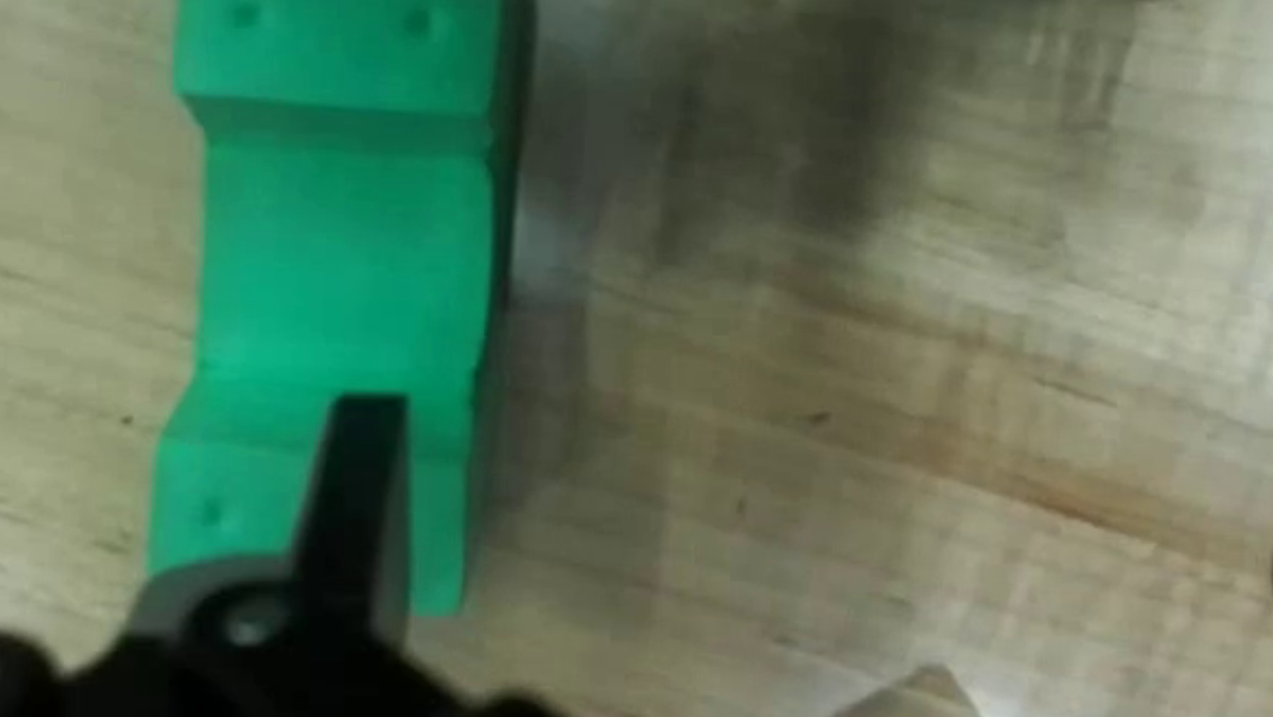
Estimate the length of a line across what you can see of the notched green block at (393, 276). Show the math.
Real size ~ 3.8 cm
Edges: (198, 262), (503, 285)
Size in pixels = sqrt((503 - 198)**2 + (285 - 262)**2) = 306 px
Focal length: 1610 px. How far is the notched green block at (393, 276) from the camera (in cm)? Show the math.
Depth = focal length * real size / size in pixels = 1610 * 3.8 / 306 = 20.0 cm
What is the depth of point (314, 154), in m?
0.197
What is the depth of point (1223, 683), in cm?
22.1
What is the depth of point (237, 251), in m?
0.200
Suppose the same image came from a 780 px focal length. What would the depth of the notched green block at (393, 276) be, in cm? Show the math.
Depth = focal length * real size / size in pixels = 780 * 3.8 / 306 = 9.7 cm
